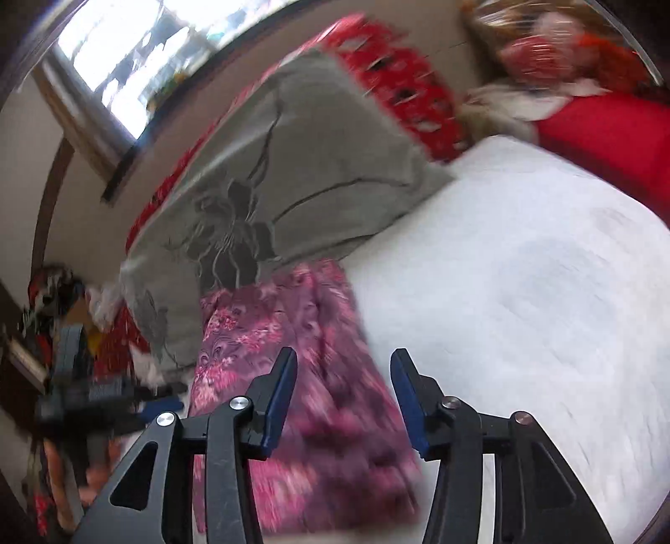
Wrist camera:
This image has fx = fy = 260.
how much deeper in the frame is the spot at pixel [409, 247] than the spot at pixel [539, 406]
Use millimetres. No need to be exact. Reply in plain English.
Behind the spot at pixel [539, 406], at a greater camera distance, sits the spot at pixel [409, 247], by 157 mm.
Which of these two is further from the camera: the spot at pixel [508, 402], the spot at pixel [384, 382]? Reply in plain English.
In this photo, of the spot at pixel [508, 402] and the spot at pixel [384, 382], the more distant one is the spot at pixel [384, 382].
distance from camera to the spot at pixel [480, 144]? Use millimetres. No need to be exact. Reply in plain English.
In this image, the depth of the spot at pixel [480, 144] is roughly 307 mm.
What distance separates the spot at pixel [293, 125] from the camera? Use millimetres. No need to be exact. Reply in plain English.
The photo places the spot at pixel [293, 125] at a depth of 244 mm.
What is the distance between the camera and the spot at pixel [177, 148]? Use millimetres. No need to be exact. Reply in plain English.
The spot at pixel [177, 148] sits 525 mm from the camera.
Give the 3D distance separating the spot at pixel [480, 144] and the spot at pixel [293, 125]. Use millimetres. No need to be exact. Reply in plain English.
Going straight from the spot at pixel [480, 144] to the spot at pixel [293, 125] covers 278 mm.
